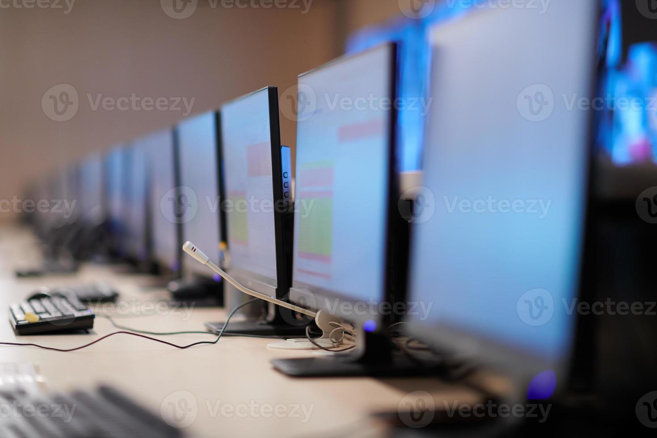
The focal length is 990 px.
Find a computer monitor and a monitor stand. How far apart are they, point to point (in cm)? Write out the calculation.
Computer monitor: pixel (345, 187), depth ≈ 130.1 cm
Monitor stand: pixel (362, 361), depth ≈ 132.4 cm
Difference in the image plane ≈ 23.4 cm
Depth difference = 132.4 − 130.1 = 2.3 cm
Distance = √(difference in the image plane² + depth difference²) = √(23.4² + 2.3²) = 23.5 cm
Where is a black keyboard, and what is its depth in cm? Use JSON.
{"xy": [50, 316], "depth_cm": 166.3}
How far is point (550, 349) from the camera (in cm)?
96.9
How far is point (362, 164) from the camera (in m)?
1.256
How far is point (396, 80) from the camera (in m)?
1.203
